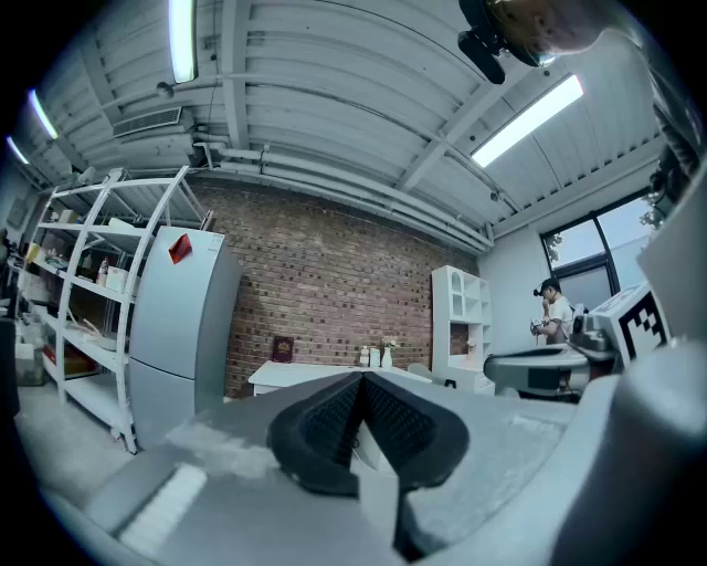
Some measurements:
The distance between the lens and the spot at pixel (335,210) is 1816 millimetres.
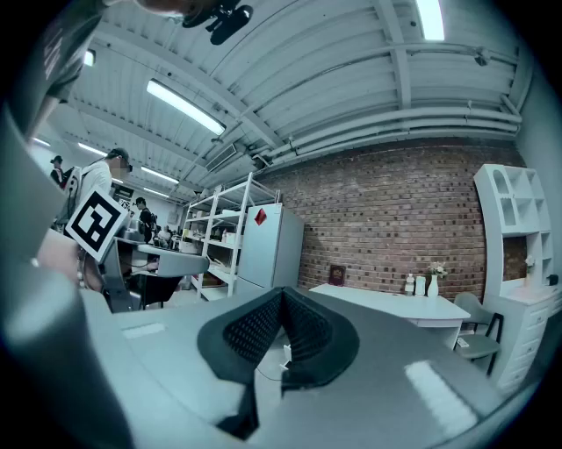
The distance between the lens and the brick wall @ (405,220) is 1076 millimetres.
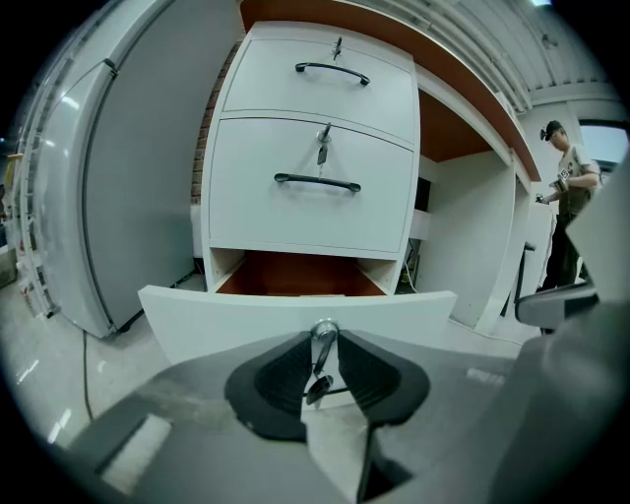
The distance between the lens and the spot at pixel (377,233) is 219 millimetres.
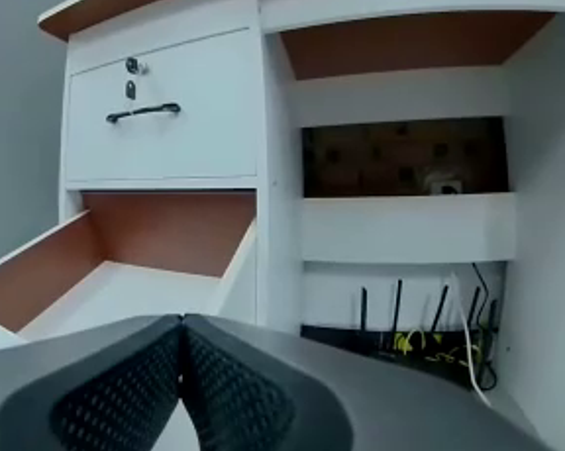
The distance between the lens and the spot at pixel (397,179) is 822 millimetres.
